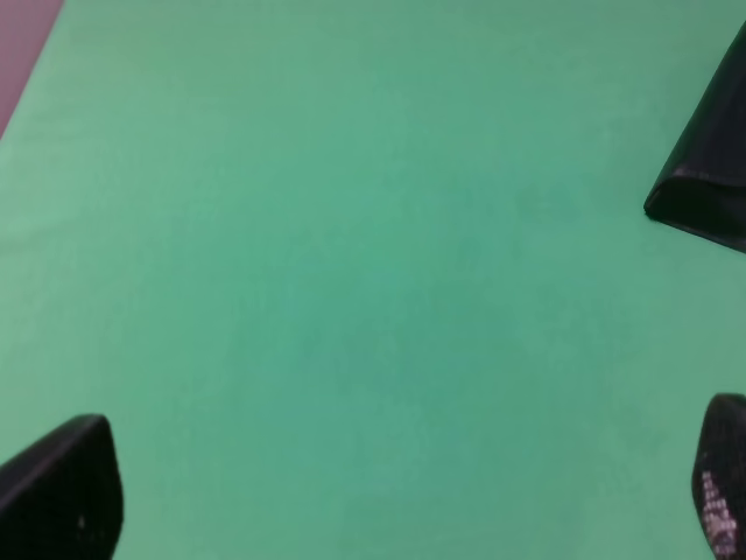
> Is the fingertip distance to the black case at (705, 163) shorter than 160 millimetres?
no
